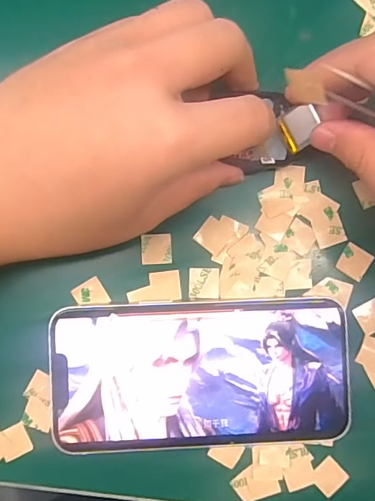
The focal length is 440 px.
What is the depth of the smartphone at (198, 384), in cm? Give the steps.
Opposite edges: (50, 380), (347, 368)
Actual size across the view ≈ 14.7 cm
Size in the image = √((347 − 50)² + (380 − 368)²) = 297 px
Distance = focal length × actual size ÷ size in the image = 440 × 14.7 ÷ 297 = 21.8 cm
